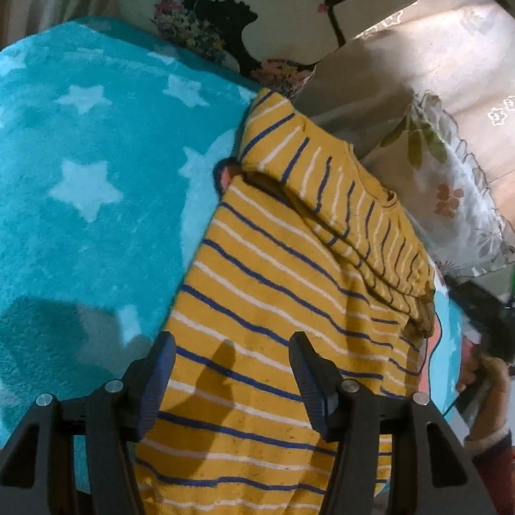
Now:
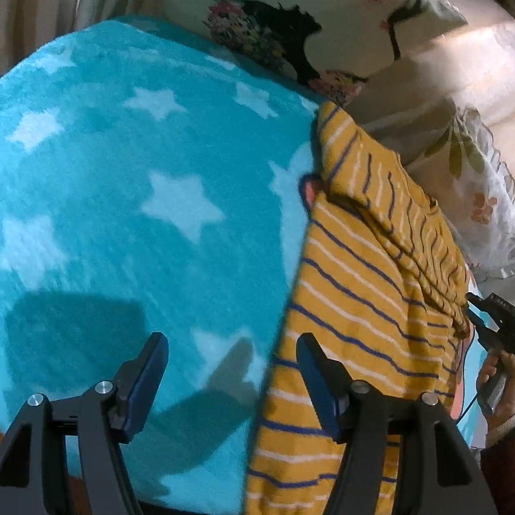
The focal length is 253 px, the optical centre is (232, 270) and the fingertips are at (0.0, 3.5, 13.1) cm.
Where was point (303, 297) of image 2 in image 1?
[197, 279]
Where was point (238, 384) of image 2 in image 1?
[119, 364]
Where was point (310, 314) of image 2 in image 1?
[206, 298]
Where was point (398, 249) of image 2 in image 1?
[331, 234]
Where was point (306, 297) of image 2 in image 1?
[201, 279]
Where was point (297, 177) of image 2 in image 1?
[214, 161]
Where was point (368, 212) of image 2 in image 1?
[287, 189]
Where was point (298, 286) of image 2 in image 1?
[192, 268]
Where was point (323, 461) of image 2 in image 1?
[228, 462]
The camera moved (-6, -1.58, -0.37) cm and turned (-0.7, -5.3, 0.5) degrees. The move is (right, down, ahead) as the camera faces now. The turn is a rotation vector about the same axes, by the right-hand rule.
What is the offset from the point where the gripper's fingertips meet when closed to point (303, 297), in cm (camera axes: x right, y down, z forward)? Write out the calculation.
In image 1: (197, 279)
Lens distortion: small
With the camera's turn undone = (197, 279) rotated by (0.7, 5.3, -0.5) degrees = (221, 276)
Disparity in x = 221 − 303 = -82 px
Pixels from centre = 221 − 232 = -11 px
Depth = (focal length × move right − pixels from centre × move ahead) / disparity = (253 × (-6) − (-11) × (-0.37)) / (-82) = (-1518 − 4.07) / (-82) = -1522.07 / (-82) = 18.6 cm
Right of the camera ≈ 5.4 cm
Down from the camera ≈ 2.0 cm
From the fingertips = (right, down, depth) − fingertips = (5.4, 2.0, 18.6) − (0.0, 3.5, 13.1) = (5.4, -1.5, 5.5) cm
Would the fingertips close on that exact spot? no
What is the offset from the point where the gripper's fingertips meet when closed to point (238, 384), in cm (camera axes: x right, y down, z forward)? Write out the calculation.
In image 1: (119, 364)
Lens distortion: too large to triangulate
Depth ≈ 15.1 cm
Right of the camera ≈ 0.4 cm
Down from the camera ≈ 7.3 cm
From the fingertips = (right, down, depth) − fingertips = (0.4, 7.3, 15.1) − (0.0, 3.5, 13.1) = (0.4, 3.8, 2.0) cm
Would the fingertips close on that exact spot? no
